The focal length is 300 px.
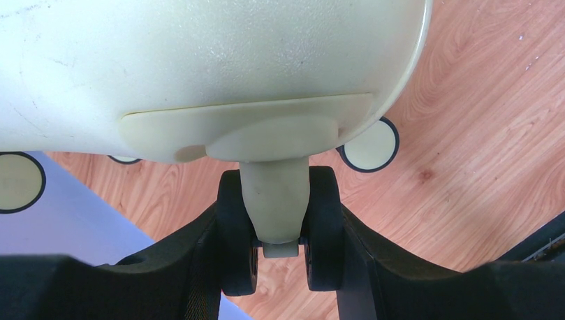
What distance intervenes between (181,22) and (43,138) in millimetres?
58

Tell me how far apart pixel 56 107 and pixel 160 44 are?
0.035 meters

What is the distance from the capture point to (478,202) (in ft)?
0.986

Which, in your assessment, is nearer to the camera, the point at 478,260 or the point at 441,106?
the point at 441,106

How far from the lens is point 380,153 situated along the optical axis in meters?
0.286

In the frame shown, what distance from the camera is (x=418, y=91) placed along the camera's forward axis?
288 mm

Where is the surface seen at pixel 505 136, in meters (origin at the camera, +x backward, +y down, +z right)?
(-0.274, -0.022, 0.207)

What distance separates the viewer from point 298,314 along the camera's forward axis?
435 millimetres

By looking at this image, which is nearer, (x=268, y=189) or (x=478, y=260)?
(x=268, y=189)

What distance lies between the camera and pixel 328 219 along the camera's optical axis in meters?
0.103

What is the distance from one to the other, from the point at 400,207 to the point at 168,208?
1.080 ft

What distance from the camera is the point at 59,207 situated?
51.3 centimetres

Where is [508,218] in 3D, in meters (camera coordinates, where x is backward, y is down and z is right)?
(-0.295, 0.059, 0.228)

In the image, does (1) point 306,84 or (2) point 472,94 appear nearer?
(1) point 306,84

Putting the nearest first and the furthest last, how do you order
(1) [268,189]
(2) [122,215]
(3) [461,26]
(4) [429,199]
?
(1) [268,189] < (3) [461,26] < (4) [429,199] < (2) [122,215]

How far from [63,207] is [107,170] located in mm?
127

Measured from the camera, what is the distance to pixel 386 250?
0.263ft

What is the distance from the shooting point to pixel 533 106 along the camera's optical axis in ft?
0.850

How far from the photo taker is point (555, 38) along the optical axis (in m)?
0.240

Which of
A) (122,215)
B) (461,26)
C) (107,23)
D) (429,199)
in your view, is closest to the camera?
(107,23)

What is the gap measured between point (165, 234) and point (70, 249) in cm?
15.1

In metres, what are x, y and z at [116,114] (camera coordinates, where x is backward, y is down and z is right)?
(-0.076, -0.011, -0.042)

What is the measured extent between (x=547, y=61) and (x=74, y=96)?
1.078 ft
